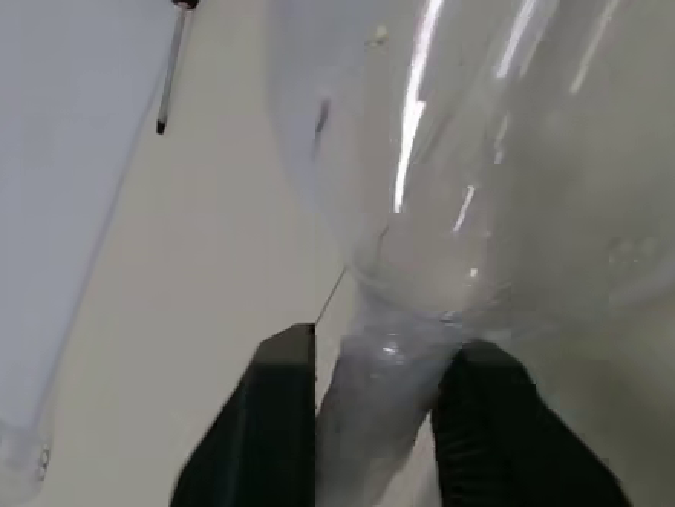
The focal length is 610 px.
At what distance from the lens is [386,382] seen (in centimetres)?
8.2

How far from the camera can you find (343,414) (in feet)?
0.277

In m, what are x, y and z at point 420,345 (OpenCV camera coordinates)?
(0.011, 0.013, 0.082)

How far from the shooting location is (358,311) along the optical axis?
3.31 inches

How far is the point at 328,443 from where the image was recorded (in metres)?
0.086

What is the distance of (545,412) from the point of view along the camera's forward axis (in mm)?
72

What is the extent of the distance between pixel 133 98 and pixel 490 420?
472 millimetres

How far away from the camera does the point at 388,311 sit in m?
0.084

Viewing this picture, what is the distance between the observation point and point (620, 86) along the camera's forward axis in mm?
148

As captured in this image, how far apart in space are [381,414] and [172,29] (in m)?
0.455

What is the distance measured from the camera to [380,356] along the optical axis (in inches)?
3.23

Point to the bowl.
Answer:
[515,103]

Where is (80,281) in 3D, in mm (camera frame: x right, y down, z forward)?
(-226, 25, 521)

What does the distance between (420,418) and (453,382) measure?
0.41 inches
